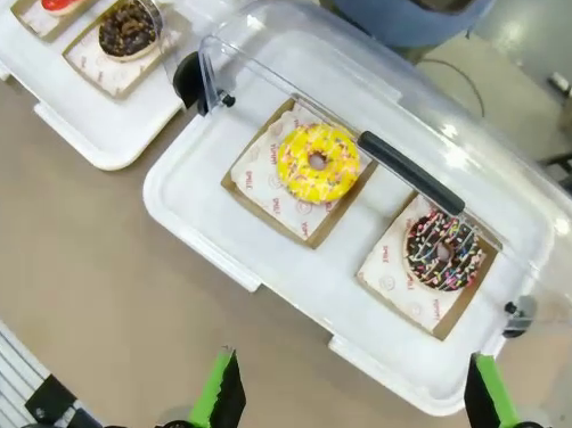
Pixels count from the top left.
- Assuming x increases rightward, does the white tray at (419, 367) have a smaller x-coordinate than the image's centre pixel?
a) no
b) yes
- a) no
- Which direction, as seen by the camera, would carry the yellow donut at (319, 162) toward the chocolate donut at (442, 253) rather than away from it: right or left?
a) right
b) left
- a) right
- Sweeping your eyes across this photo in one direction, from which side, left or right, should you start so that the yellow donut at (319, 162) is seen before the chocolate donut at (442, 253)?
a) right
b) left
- b) left
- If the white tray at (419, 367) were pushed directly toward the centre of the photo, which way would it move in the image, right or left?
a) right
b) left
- b) left
